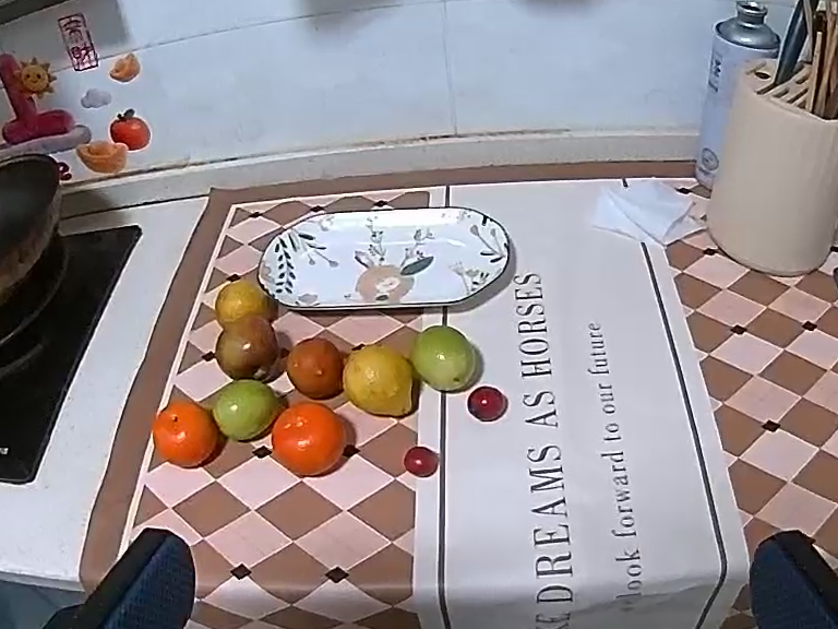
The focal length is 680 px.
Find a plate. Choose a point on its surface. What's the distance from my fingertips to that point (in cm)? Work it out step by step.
Where the fingertips would meet: pixel (475, 529), depth ≈ 12.9 cm
Plate: pixel (434, 253), depth ≈ 75.0 cm
Forward = object depth - fingertip depth = 75.0 - 12.9 = 62.1 cm
Right of the fingertips ≈ -4.0 cm
Down from the fingertips ≈ -13.5 cm
Distance = √(forward² + right² + down²) = √(62.1² + (-4.0)² + (-13.5)²) = 63.7 cm
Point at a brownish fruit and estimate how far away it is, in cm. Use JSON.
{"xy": [313, 366], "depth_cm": 60.5}
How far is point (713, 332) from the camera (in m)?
0.658
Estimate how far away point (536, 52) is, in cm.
76.0
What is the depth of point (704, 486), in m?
0.545
